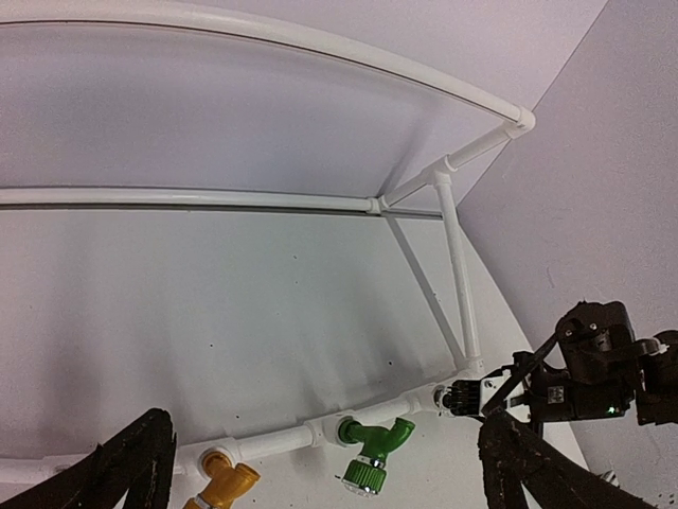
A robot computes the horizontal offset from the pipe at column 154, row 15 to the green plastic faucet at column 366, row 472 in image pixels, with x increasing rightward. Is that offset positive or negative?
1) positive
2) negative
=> 1)
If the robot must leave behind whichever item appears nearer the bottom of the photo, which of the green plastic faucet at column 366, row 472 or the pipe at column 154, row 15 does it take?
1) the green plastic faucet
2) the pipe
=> 2)
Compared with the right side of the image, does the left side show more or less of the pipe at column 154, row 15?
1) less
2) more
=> 2)
